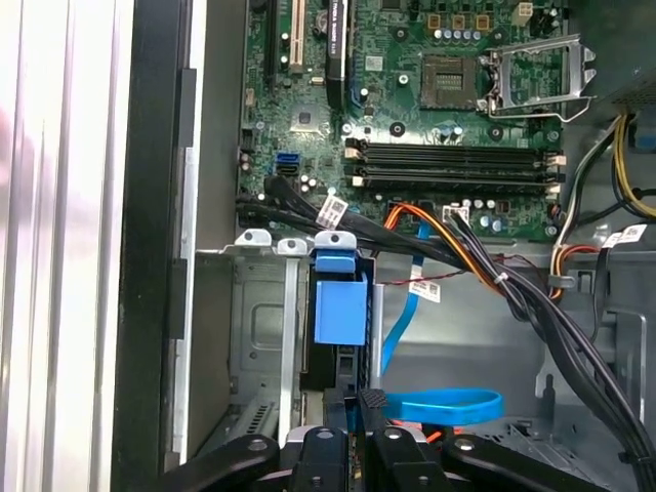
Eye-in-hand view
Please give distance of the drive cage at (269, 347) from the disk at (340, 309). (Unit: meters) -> It comes to 0.172 meters.
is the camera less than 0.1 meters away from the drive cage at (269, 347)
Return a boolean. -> false
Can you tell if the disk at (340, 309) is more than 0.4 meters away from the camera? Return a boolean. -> false
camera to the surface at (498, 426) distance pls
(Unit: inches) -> It's 12.4 inches away.
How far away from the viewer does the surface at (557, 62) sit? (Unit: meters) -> Depth: 0.306 meters.
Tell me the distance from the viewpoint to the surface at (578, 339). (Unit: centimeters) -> Estimated at 22.4 centimeters.
